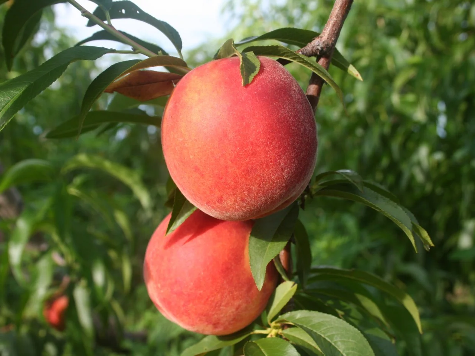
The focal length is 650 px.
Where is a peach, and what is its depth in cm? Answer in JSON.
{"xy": [239, 139], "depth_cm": 28.3}
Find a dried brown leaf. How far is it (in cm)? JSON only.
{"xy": [145, 84], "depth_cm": 32.2}
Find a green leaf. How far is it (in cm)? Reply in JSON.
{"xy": [303, 42], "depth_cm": 33.9}
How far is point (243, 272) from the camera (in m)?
0.330
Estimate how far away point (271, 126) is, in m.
0.284
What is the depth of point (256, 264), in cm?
31.1
